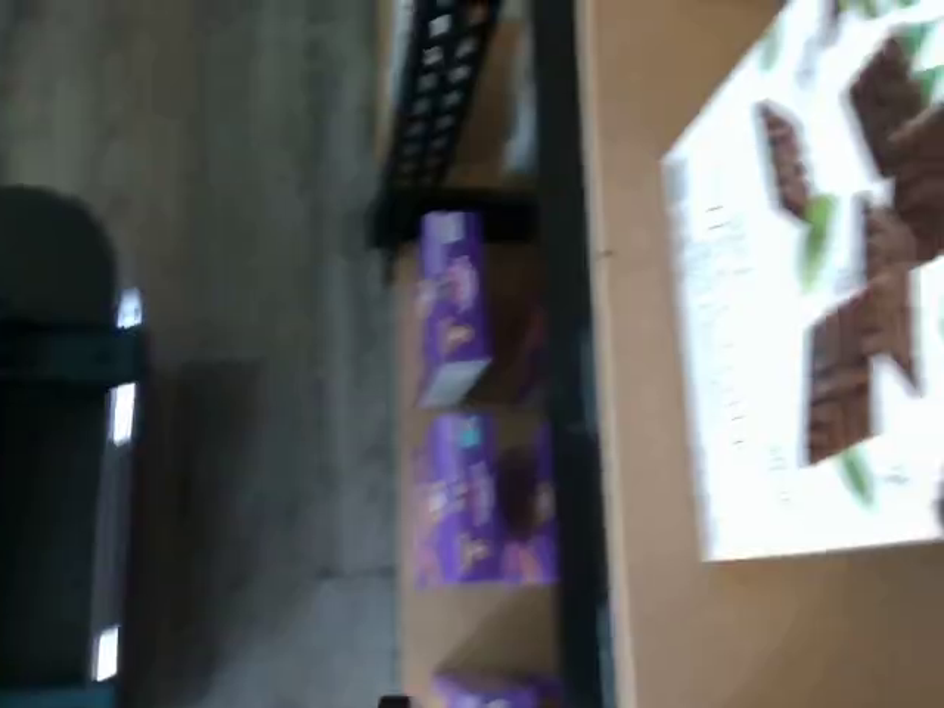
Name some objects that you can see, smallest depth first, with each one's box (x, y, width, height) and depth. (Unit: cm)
1. black plastic basket: [384, 0, 118, 189]; 67.6 cm
2. purple box: [414, 414, 92, 173]; 73.1 cm
3. purple box: [417, 212, 76, 195]; 77.0 cm
4. purple box: [503, 425, 55, 159]; 82.7 cm

